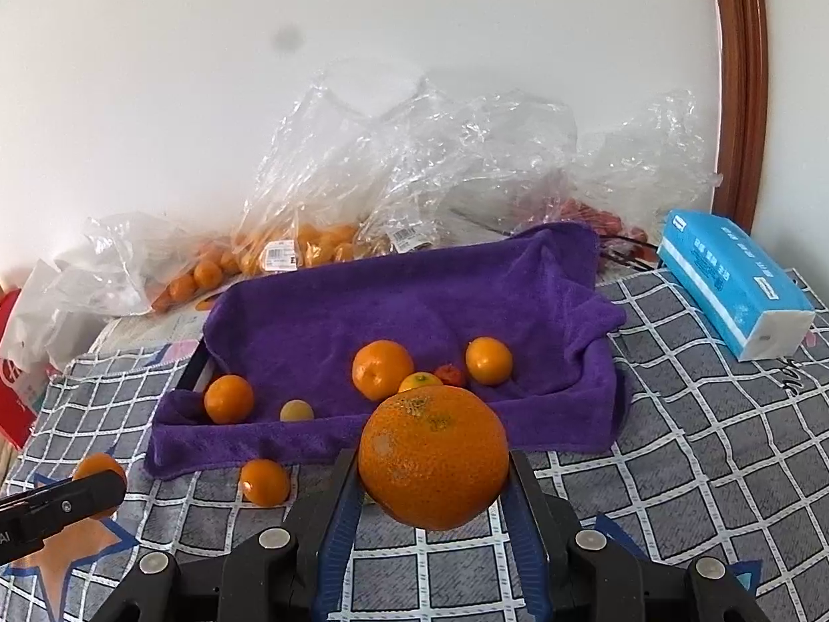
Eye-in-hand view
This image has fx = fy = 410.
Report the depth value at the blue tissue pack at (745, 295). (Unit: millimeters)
About 245 millimeters.

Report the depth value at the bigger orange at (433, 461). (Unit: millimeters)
About 98 millimeters.

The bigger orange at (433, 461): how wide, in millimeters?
About 39 millimeters.

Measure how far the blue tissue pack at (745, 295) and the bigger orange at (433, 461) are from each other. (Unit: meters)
About 0.289 meters.

